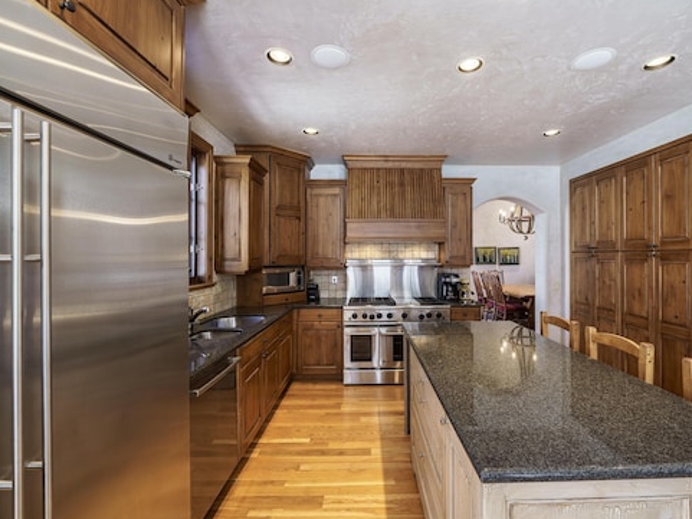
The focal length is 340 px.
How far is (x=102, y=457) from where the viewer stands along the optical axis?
1.03 meters

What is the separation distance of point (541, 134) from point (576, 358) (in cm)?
265

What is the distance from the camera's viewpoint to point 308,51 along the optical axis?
6.83 ft

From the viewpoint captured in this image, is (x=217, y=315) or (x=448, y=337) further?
(x=217, y=315)

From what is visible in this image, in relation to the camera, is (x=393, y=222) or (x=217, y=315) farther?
(x=393, y=222)

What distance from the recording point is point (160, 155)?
1.30 metres

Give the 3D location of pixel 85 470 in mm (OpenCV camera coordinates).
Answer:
(-656, 545, 978)

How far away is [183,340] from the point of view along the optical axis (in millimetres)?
1463

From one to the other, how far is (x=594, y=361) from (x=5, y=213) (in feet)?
6.98

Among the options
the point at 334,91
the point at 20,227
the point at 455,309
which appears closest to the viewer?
the point at 20,227

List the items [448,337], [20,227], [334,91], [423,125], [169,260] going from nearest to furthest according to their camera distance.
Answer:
[20,227] < [169,260] < [448,337] < [334,91] < [423,125]

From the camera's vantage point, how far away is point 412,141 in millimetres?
3689

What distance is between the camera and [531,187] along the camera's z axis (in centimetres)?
451

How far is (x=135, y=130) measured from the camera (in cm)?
118

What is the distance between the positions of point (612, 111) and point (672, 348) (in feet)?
7.14

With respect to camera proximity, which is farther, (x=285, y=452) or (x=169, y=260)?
(x=285, y=452)

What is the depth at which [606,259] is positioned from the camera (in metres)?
3.49

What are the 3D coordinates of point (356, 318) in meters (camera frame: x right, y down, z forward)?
(0.16, 0.69, 4.00)

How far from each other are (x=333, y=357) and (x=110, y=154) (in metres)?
3.39

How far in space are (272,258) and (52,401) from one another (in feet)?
10.4

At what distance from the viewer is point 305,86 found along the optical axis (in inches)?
101

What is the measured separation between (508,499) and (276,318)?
268 centimetres

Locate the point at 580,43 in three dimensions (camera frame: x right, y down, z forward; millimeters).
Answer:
(1376, -1257, 1830)
